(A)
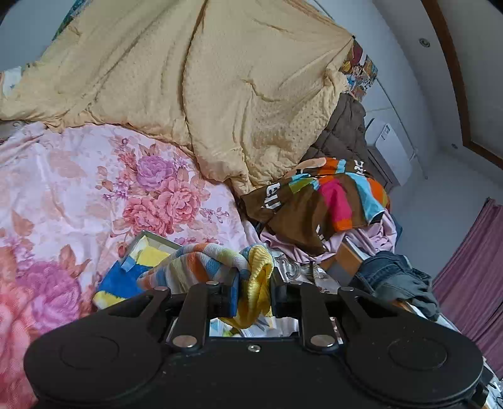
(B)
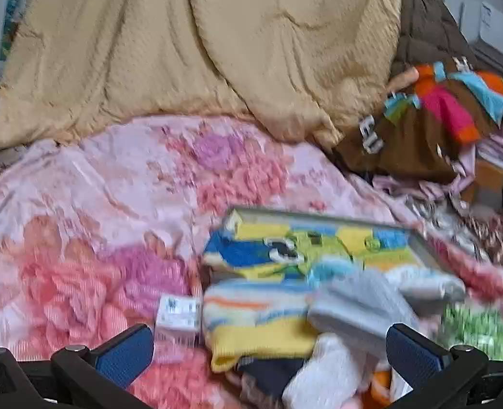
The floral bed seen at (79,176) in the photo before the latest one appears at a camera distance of 43 cm.
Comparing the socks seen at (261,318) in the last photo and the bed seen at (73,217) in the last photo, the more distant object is the bed.
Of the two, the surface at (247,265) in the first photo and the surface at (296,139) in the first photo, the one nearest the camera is the surface at (247,265) in the first photo.
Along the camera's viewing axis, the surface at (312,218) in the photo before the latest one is 70 cm out.
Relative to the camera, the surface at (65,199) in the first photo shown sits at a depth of 36 cm.
